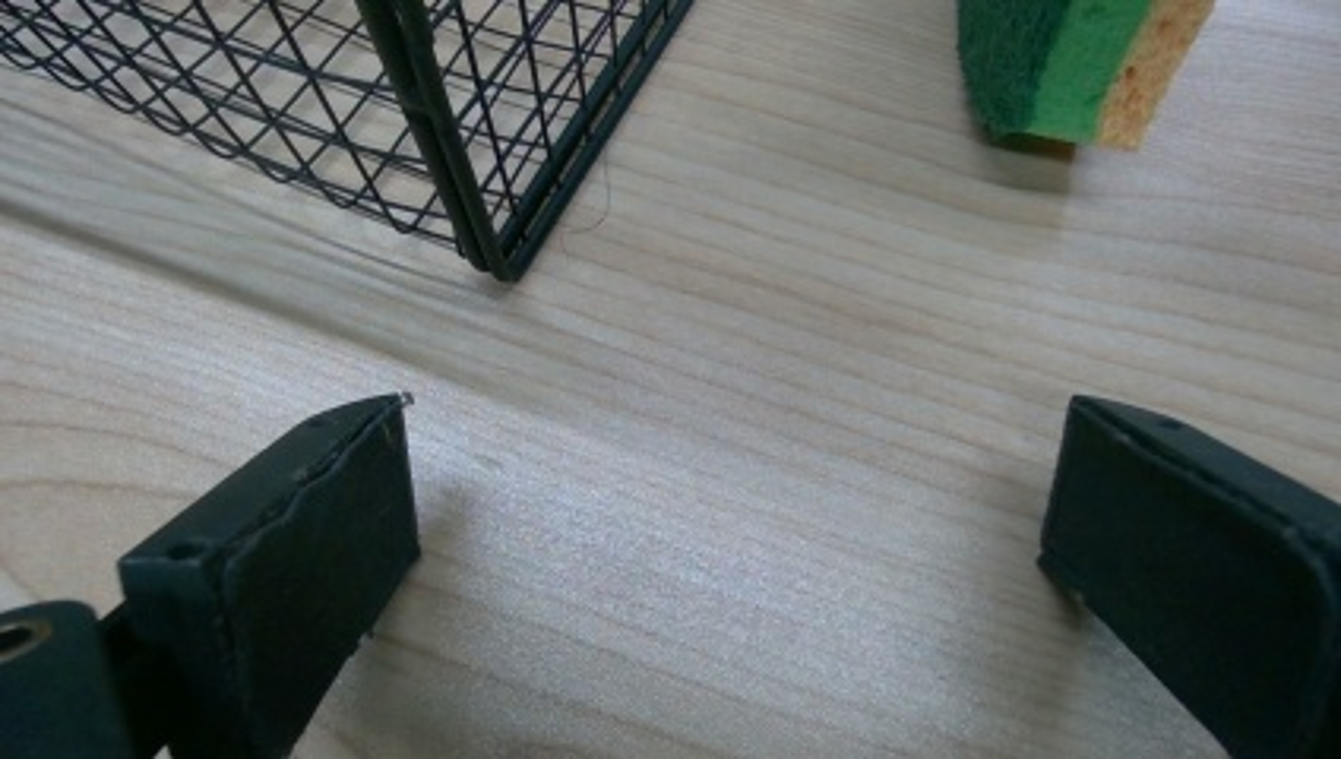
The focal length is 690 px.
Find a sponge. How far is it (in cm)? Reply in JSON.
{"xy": [1067, 61], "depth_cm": 11.1}
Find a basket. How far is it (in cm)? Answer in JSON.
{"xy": [431, 112], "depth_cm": 8.3}
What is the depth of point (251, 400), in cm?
10.9
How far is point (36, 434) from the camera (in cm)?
10.6
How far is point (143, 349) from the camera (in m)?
0.113
